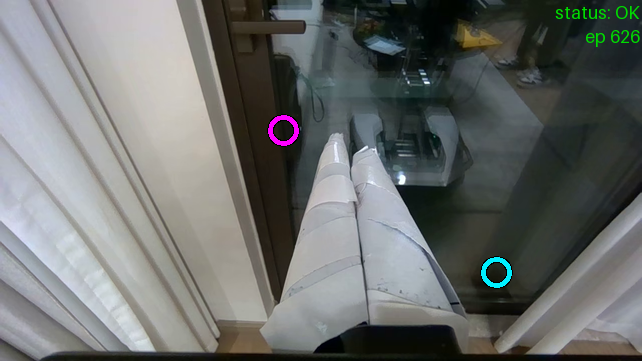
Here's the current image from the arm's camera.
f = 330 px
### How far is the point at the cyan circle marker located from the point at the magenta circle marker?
Around 35.7 in.

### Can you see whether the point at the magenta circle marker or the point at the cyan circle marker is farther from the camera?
The point at the cyan circle marker is further.

